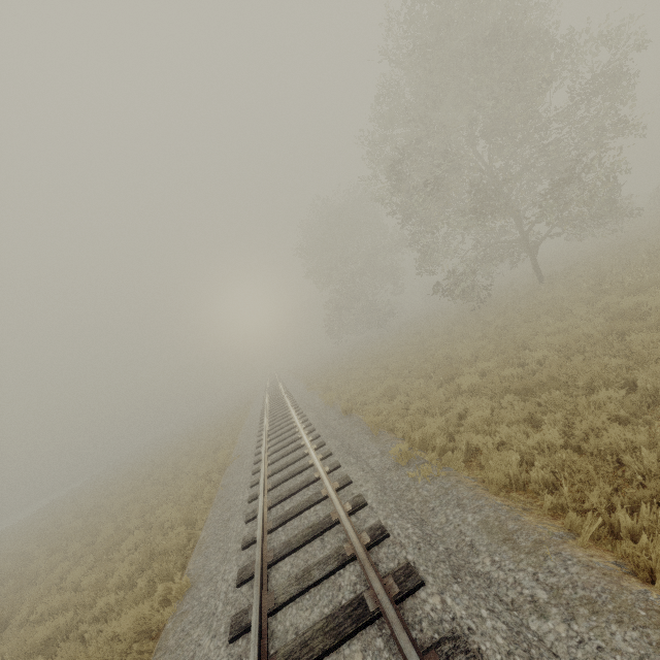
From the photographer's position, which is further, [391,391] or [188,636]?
[391,391]

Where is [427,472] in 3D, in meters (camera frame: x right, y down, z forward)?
(1.82, 2.67, 6.16)

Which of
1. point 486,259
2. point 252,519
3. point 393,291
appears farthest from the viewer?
point 393,291

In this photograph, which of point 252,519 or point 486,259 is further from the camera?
point 486,259

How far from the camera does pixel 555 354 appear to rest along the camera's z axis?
906 centimetres

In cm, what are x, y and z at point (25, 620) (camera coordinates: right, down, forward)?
(-833, 793, 902)

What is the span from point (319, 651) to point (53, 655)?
6.92m

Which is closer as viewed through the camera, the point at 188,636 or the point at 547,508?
the point at 547,508

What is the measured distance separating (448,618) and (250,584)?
11.2 feet

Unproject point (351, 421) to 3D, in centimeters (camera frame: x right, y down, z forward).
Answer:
(76, 326, 1180)

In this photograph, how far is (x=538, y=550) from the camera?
12.1 feet

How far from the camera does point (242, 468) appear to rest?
12.5 metres

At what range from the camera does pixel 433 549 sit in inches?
168

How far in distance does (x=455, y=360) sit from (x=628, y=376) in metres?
7.47

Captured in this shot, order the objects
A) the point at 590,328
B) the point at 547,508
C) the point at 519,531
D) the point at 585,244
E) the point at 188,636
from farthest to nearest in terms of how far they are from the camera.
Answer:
the point at 585,244, the point at 590,328, the point at 188,636, the point at 547,508, the point at 519,531

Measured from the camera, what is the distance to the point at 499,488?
17.1 ft

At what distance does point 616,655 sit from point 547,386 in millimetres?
5832

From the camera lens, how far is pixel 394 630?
3.16m

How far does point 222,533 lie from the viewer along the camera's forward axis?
7.96 metres

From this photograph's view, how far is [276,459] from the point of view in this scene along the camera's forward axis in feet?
35.6

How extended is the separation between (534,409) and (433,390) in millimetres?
4973

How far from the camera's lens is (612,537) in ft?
12.4
